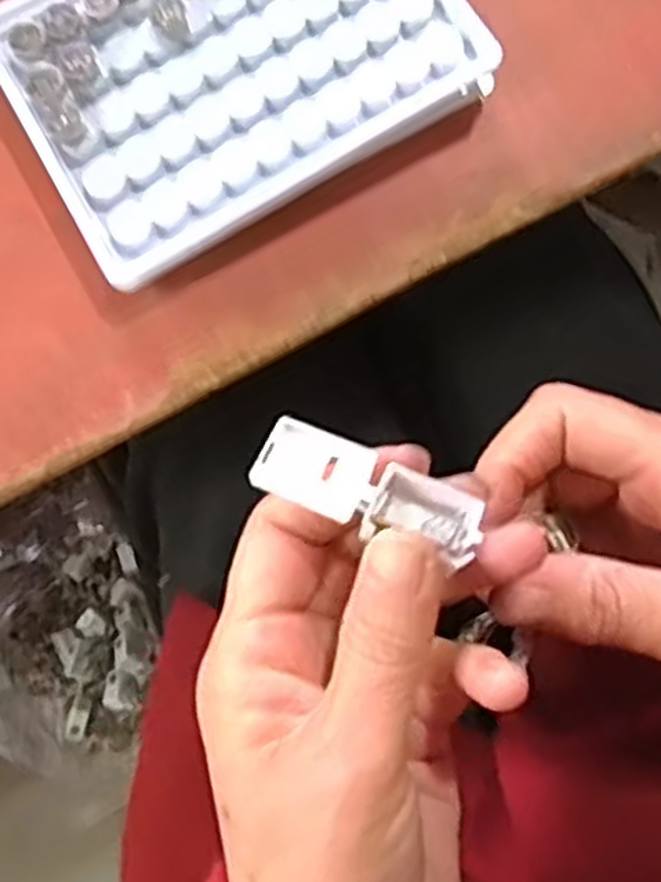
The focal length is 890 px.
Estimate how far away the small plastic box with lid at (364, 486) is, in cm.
22.4
